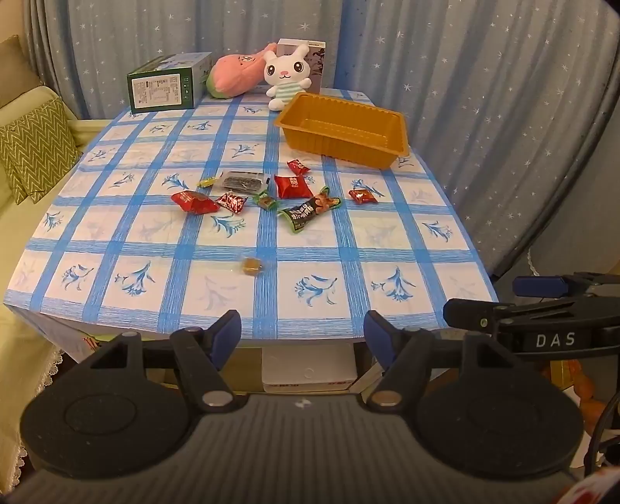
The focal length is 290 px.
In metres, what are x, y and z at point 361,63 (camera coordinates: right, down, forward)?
(0.213, -0.655, 0.882)

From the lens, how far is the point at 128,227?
0.406 metres

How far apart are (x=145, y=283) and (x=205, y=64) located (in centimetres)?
74.8

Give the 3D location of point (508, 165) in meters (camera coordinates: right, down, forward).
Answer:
(0.922, -0.358, 1.019)

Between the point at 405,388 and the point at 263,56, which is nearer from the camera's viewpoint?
the point at 405,388

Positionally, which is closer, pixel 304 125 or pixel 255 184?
pixel 255 184

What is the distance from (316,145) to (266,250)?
0.910 feet

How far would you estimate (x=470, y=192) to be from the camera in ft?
3.829

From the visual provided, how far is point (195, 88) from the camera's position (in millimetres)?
687

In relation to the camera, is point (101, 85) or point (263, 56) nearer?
point (263, 56)

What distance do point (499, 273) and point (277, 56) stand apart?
4.926ft

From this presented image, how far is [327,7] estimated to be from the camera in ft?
2.317

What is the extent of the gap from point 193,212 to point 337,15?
0.825m

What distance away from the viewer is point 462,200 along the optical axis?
1.205 metres

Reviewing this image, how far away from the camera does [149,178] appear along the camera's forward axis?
1.618ft

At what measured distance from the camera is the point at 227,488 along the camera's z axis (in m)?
0.035

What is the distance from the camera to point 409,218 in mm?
482
